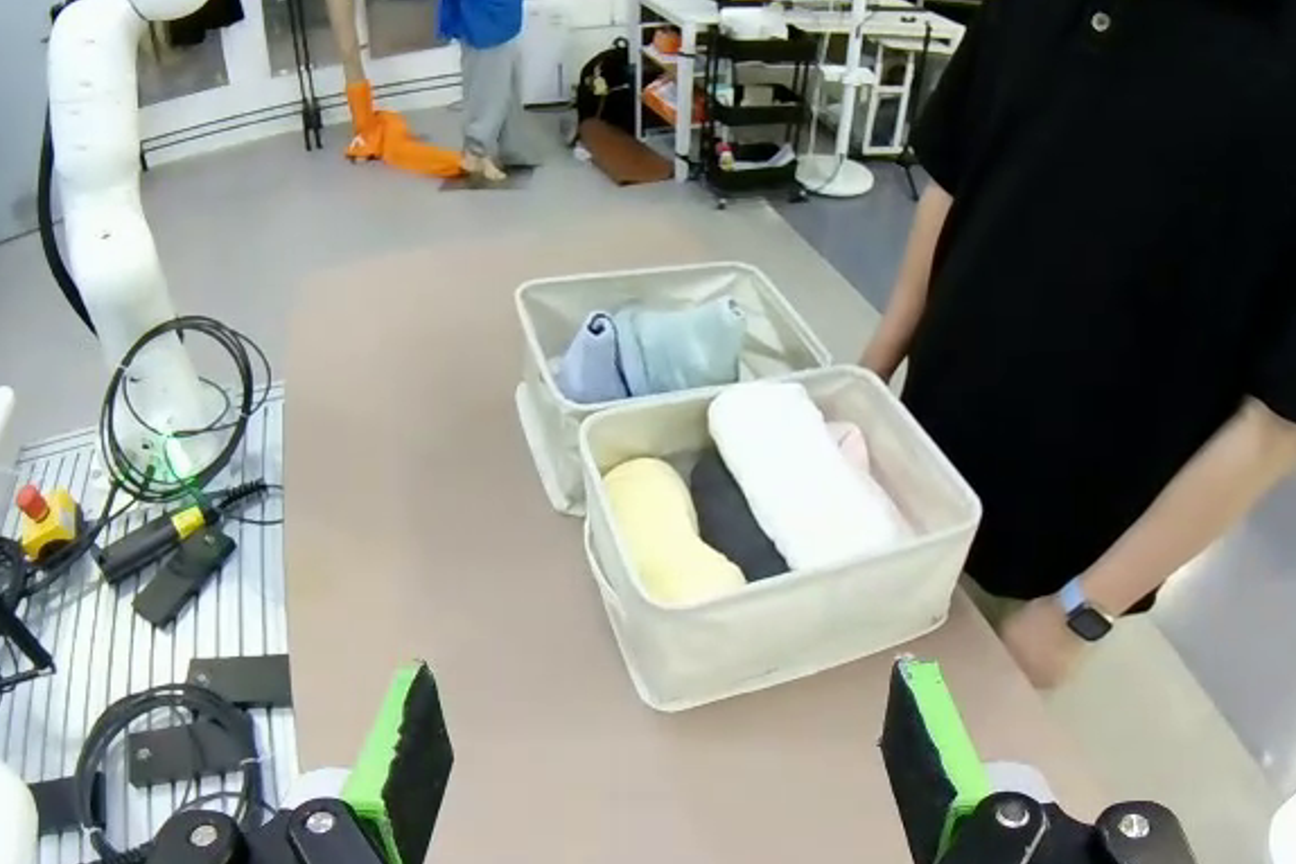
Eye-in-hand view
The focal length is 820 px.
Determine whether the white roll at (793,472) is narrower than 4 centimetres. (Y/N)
N
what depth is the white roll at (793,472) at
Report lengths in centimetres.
roughly 65.9 centimetres
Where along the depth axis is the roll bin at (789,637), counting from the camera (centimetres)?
roughly 60.4 centimetres
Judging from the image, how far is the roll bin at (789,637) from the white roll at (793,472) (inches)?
roughly 5.3 inches
